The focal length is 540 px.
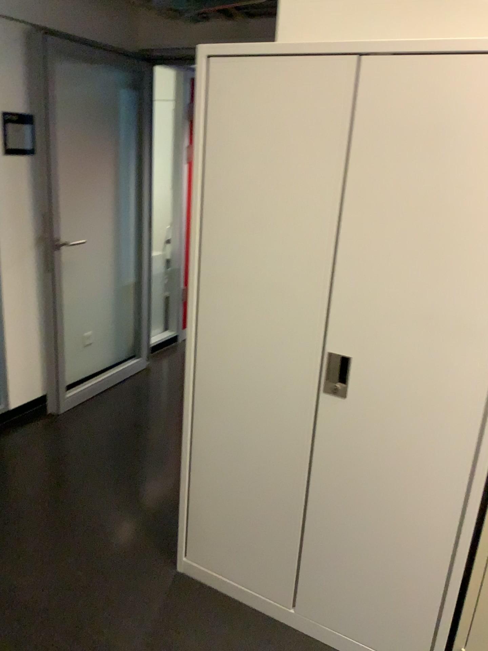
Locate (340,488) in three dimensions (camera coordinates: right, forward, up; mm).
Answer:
(310, 1721, -539)

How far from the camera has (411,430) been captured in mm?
1551

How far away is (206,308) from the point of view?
1809 mm

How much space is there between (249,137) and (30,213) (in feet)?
6.01

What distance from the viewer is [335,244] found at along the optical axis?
1546 mm

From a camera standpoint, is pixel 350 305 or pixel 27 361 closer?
pixel 350 305

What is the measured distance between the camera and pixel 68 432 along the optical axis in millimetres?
3035

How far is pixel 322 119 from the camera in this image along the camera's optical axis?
4.85 feet

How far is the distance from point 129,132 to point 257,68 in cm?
223

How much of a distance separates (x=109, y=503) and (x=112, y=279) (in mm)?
1692

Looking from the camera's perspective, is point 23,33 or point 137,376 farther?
point 137,376

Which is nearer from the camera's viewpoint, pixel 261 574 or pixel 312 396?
pixel 312 396

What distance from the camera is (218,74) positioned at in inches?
63.5

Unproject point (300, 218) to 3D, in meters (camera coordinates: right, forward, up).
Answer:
(0.17, 1.58, 0.29)

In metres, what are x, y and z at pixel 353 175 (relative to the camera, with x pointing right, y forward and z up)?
(0.30, 1.47, 0.39)

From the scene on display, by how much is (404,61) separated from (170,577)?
1930 millimetres

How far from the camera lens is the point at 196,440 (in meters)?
1.96

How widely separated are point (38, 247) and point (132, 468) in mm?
1335

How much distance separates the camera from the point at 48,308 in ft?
10.3

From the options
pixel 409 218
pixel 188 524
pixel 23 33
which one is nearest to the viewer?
pixel 409 218

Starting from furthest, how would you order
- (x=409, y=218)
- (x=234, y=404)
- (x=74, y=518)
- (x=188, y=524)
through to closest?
(x=74, y=518)
(x=188, y=524)
(x=234, y=404)
(x=409, y=218)

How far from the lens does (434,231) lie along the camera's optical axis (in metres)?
1.40

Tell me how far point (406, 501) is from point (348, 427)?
27 centimetres
